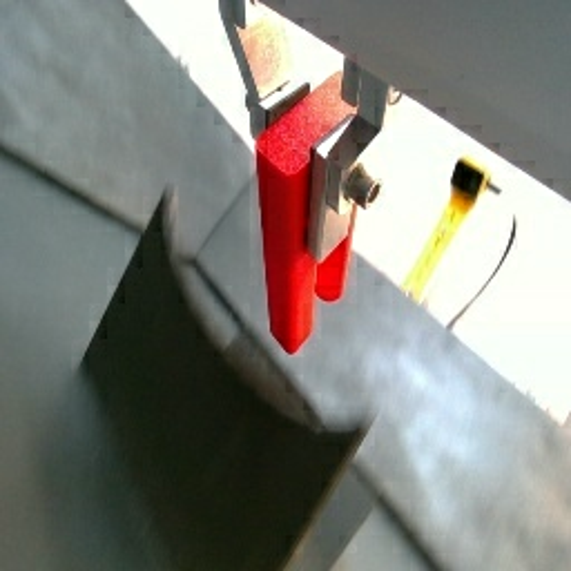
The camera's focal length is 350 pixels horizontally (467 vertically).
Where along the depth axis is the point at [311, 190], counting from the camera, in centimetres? 12.2
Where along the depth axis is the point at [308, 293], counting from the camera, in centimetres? 16.6
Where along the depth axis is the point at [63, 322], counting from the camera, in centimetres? 18.1
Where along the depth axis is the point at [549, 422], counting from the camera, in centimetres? 34.8
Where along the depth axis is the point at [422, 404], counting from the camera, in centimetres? 35.1
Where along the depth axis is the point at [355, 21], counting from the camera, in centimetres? 7.8
